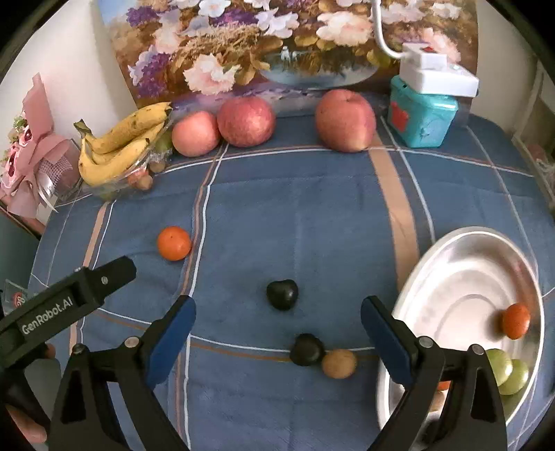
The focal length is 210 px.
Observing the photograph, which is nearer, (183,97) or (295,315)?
(295,315)

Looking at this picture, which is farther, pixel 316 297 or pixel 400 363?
pixel 316 297

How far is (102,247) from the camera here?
250 millimetres

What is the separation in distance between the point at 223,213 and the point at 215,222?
1.3cm

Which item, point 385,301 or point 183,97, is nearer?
point 385,301

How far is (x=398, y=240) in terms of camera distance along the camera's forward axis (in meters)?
0.176

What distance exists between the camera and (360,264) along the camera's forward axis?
6.96 inches

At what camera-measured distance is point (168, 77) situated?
9.11 inches

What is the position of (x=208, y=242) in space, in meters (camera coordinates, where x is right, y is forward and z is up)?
(-0.072, 0.217, -0.005)

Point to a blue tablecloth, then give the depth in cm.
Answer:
(295, 215), 21.0 cm

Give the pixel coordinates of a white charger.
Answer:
[437,75]

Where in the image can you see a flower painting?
(264, 45)

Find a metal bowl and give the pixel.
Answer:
[461,278]

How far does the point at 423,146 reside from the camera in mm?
227

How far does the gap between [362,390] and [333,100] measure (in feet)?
0.957

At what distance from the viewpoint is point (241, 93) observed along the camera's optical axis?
267 millimetres

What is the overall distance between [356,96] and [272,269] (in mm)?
220

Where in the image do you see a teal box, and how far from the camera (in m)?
(421, 118), 0.186 m

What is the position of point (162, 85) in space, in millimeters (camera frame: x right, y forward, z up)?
(-187, 242, 247)

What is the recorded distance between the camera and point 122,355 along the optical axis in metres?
0.055

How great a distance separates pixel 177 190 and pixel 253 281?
16.9 centimetres

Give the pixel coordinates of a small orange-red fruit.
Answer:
(516,321)

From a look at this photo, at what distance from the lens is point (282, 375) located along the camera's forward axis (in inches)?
5.91
